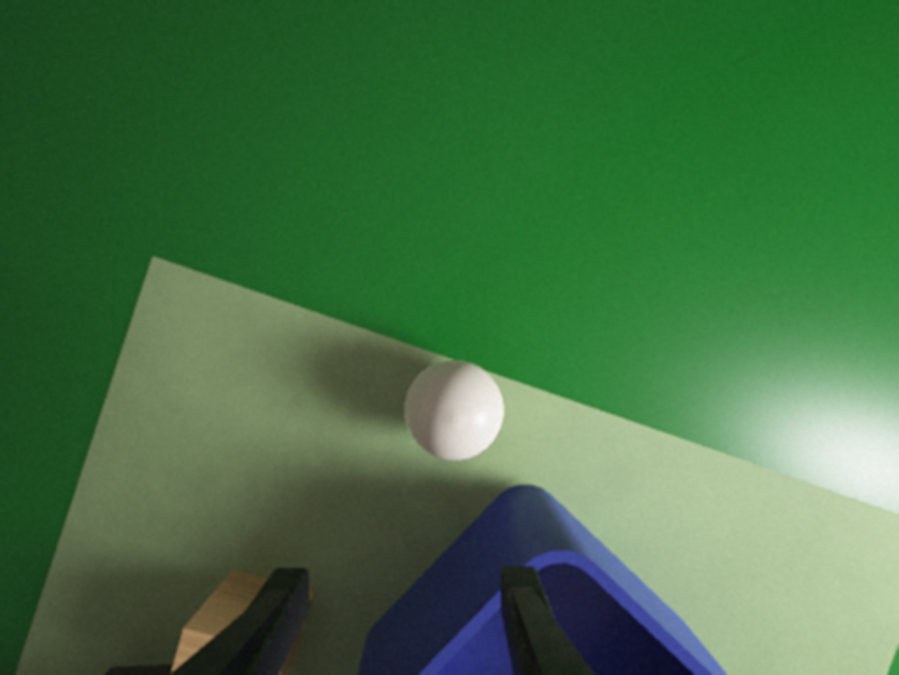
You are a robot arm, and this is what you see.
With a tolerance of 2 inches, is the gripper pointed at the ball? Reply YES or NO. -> YES
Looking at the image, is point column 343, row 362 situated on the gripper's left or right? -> left
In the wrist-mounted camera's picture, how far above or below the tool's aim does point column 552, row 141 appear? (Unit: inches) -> up: 5.8
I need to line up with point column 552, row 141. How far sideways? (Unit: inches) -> right: 2.3
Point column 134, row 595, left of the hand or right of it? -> left
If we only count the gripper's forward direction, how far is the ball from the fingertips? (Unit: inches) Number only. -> 2.0
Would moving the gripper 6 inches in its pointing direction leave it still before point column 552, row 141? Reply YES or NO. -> NO
